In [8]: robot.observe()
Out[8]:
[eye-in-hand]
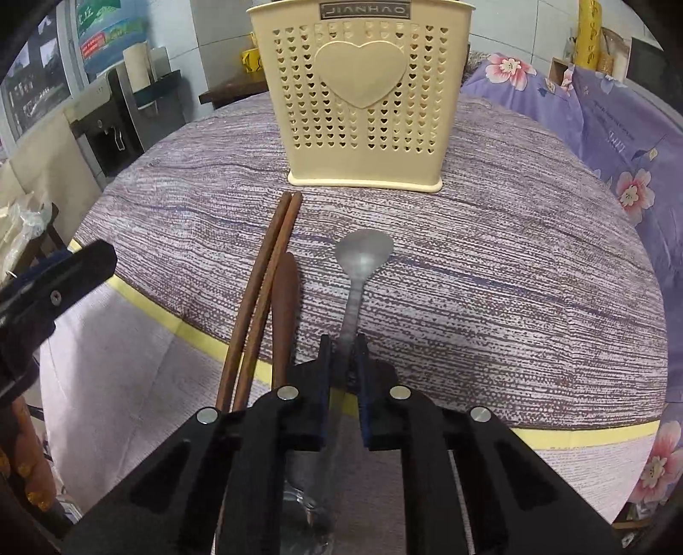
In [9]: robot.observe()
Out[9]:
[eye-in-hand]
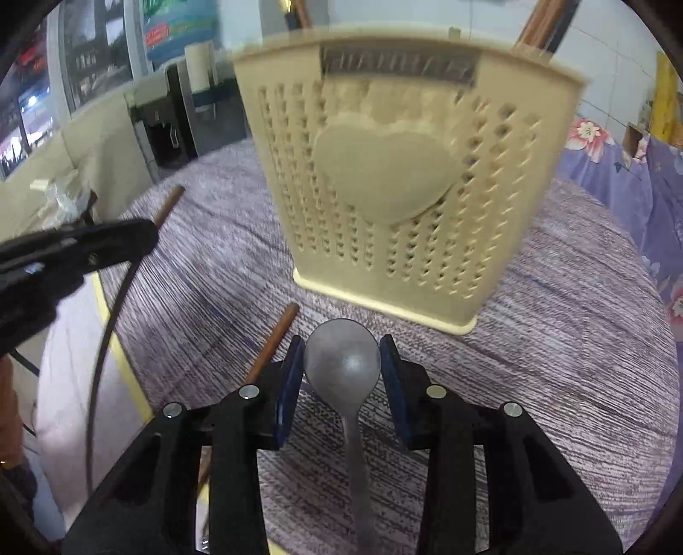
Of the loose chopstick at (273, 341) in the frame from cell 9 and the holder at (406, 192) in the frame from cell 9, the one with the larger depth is the loose chopstick.
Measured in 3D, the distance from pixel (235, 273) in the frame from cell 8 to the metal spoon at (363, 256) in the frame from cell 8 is 84 mm.
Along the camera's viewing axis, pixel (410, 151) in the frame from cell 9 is 85 mm out.
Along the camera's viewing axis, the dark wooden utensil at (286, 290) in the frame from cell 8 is 141 mm out.
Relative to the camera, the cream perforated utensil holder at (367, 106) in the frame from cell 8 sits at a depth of 151 mm.
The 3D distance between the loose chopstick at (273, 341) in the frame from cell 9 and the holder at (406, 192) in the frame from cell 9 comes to 115 mm.
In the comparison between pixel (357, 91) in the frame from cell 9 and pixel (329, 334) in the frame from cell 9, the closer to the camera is pixel (357, 91) in the frame from cell 9.
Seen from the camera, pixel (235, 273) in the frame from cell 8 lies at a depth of 164 mm.
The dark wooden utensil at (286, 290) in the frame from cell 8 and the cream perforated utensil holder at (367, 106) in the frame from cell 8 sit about 132 mm from each other.
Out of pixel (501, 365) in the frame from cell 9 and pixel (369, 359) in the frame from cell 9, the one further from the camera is pixel (501, 365) in the frame from cell 9.
